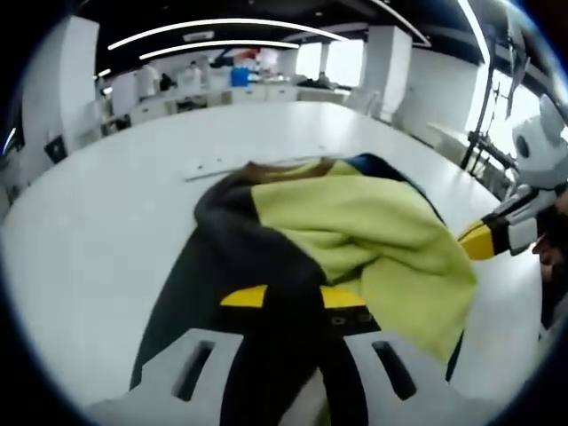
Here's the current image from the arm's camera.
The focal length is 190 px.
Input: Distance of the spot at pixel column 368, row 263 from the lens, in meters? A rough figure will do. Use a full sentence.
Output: From the viewpoint of this photo, the spot at pixel column 368, row 263 is 0.13 meters away.
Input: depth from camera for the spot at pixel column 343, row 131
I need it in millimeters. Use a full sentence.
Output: The z-distance from the camera to the spot at pixel column 343, row 131 is 477 millimeters.
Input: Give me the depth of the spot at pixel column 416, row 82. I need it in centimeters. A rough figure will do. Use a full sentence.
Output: The depth of the spot at pixel column 416, row 82 is 288 centimeters.
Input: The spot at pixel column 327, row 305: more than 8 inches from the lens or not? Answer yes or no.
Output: No
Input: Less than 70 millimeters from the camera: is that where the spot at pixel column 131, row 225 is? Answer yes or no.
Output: No
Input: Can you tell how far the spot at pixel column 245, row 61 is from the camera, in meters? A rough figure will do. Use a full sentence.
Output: The distance between the lens and the spot at pixel column 245, row 61 is 4.12 meters.
